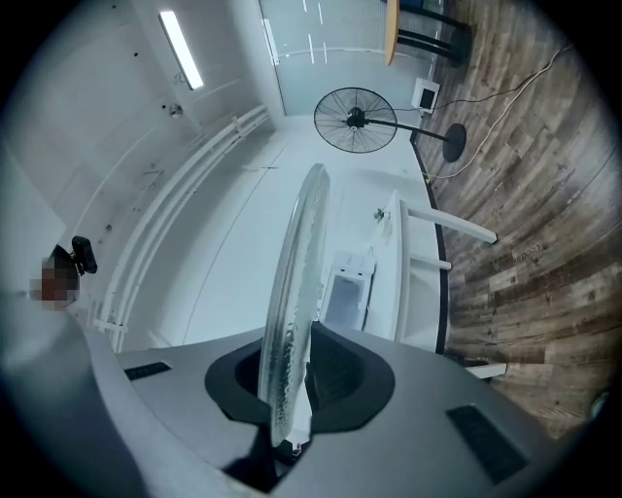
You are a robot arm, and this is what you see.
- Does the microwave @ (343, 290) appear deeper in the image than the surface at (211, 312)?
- no
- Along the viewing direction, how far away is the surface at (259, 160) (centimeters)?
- The camera is 197.2 centimeters from the surface at (259, 160).
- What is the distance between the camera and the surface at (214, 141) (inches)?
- It's about 56.1 inches away.
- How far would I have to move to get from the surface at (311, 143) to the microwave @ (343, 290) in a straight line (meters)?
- Close to 2.277 meters.
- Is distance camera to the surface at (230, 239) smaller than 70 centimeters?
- no
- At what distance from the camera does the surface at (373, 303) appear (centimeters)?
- 69.7 centimeters, roughly.
